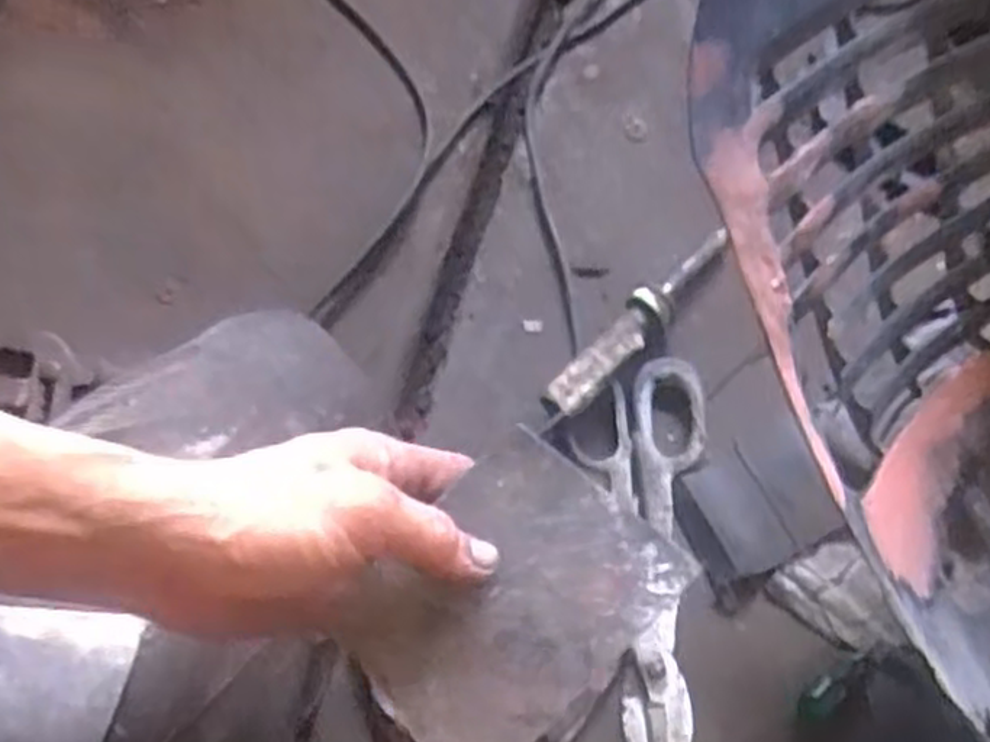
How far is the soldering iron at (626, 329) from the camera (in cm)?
67.8
